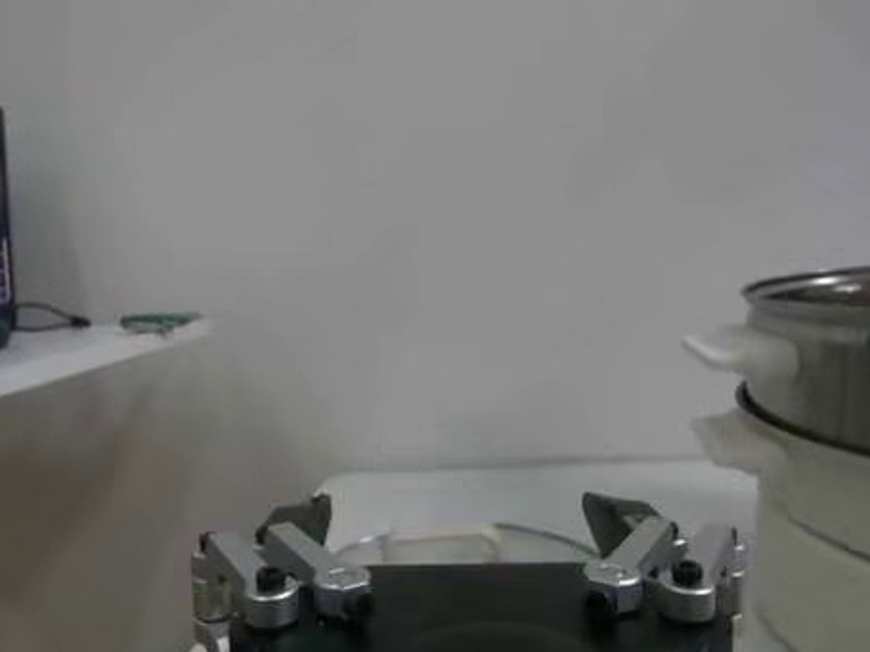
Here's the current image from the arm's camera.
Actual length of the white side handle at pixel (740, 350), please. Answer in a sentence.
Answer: My estimate is 6.4 cm.
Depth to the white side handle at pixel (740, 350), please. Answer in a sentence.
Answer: I'd say 35.5 cm.
